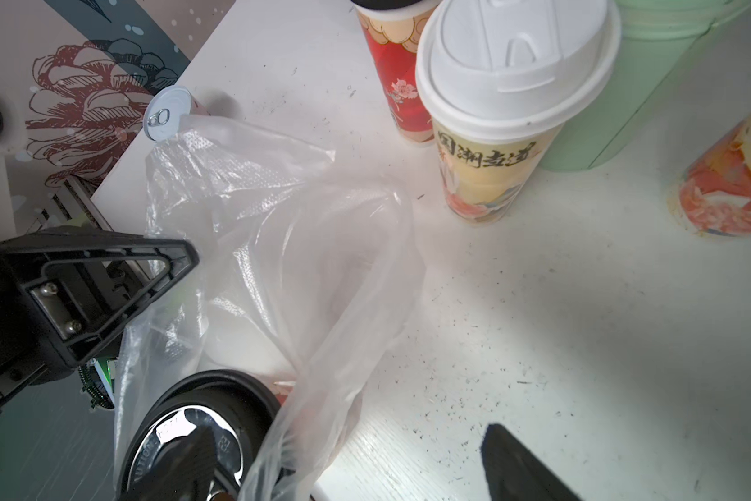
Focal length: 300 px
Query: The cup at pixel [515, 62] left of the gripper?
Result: no
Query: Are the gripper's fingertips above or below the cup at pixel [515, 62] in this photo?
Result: below
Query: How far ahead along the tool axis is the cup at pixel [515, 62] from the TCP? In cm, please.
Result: 9.5
